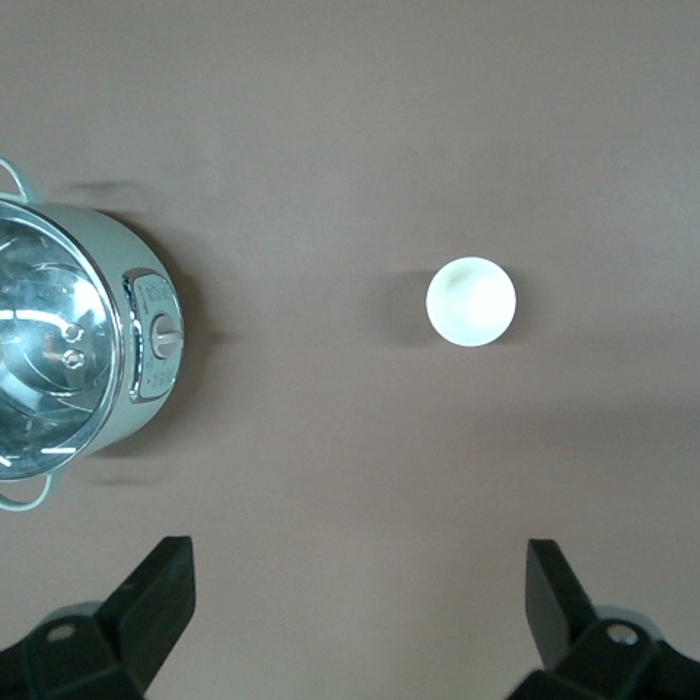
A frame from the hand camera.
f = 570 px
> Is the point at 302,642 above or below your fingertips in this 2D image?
The point at 302,642 appears below the fingertips in the 2D image.
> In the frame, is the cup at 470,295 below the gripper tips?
No.
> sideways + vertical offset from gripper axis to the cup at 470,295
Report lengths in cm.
It's 7.9 centimetres to the right and 8.7 centimetres up in the gripper's frame.
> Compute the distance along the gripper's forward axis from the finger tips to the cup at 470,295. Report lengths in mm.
368 millimetres from the fingertips.
